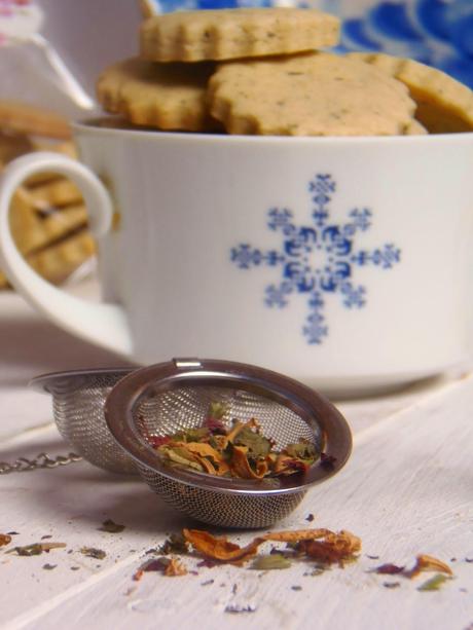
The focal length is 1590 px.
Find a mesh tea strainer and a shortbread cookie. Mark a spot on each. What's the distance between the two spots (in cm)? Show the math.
Mesh tea strainer: at (241, 401), depth ≈ 35.8 cm
Shortbread cookie: at (310, 98), depth ≈ 38.0 cm
Difference across the image ≈ 7.3 cm
Depth difference = 38.0 - 35.8 = 2.2 cm
Distance = √(difference across the image² + depth difference²) = √(7.3² + 2.2²) = 7.6 cm
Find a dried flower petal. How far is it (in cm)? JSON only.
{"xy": [220, 547], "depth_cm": 31.2}
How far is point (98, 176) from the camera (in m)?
0.412
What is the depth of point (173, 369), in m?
0.353
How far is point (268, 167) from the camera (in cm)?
37.9
